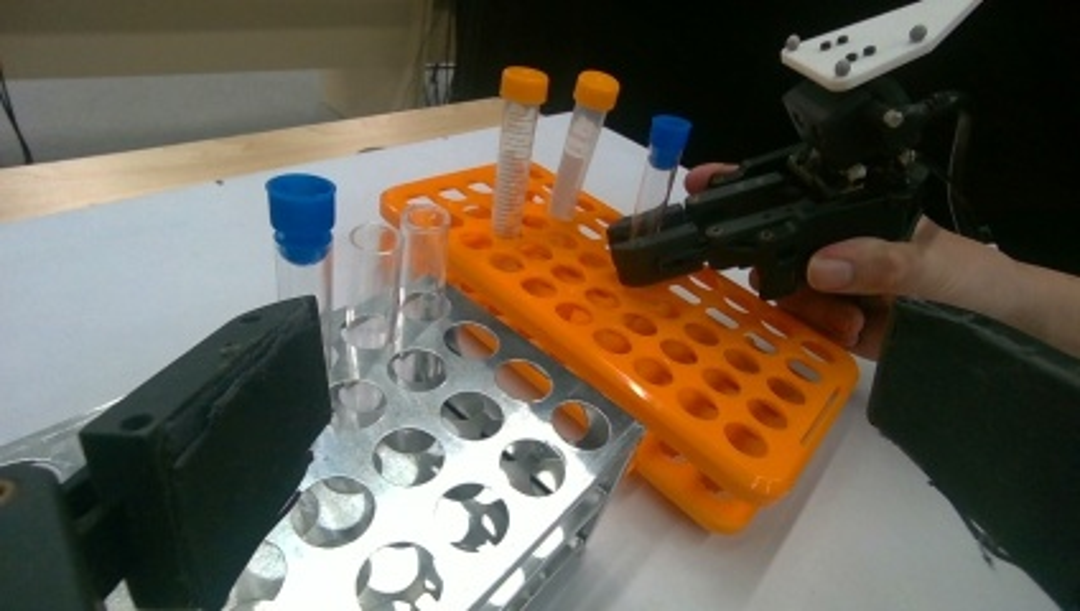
toward the orange plastic rack at <722, 372>, the camera-relative depth direction for the blue cap at <301, 192>: farther
Distance to the camera of the blue cap at <301, 192>, compared with the orange cap at <523, 90>: closer.
The orange cap at <523, 90>, as compared with the blue cap at <301, 192>, is found further to the right in the image.
If the robot picked up the blue cap at <301, 192>, it would carry it to the orange plastic rack at <722, 372> by moving it to the right in the frame.
